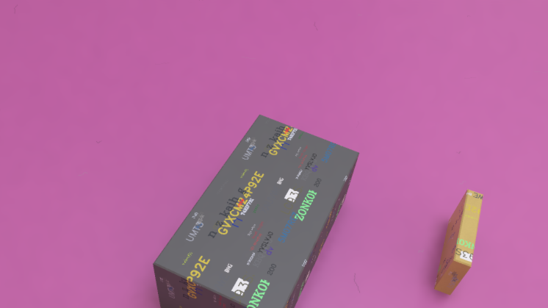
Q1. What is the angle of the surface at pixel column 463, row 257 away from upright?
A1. 89°.

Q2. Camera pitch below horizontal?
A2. 47°.

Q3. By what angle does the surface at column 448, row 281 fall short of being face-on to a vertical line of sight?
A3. 90°.

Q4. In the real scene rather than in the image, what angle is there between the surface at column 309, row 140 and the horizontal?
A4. 0°.

